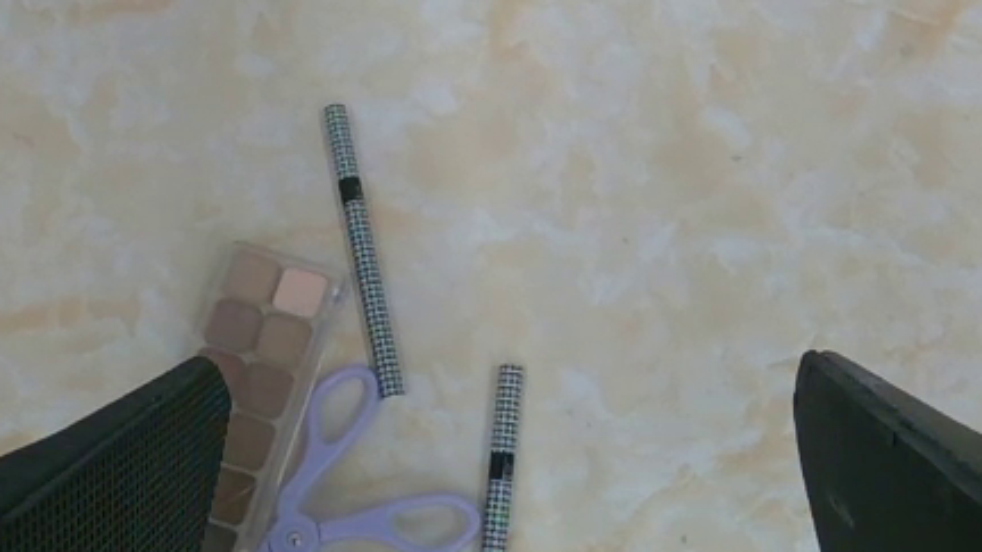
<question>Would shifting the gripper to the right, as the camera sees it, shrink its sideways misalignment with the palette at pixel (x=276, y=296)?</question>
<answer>No</answer>
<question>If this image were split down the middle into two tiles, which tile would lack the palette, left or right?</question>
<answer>Right</answer>
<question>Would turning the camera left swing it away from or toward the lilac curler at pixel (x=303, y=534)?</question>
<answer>Toward</answer>
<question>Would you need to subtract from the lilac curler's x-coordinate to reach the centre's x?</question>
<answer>No</answer>
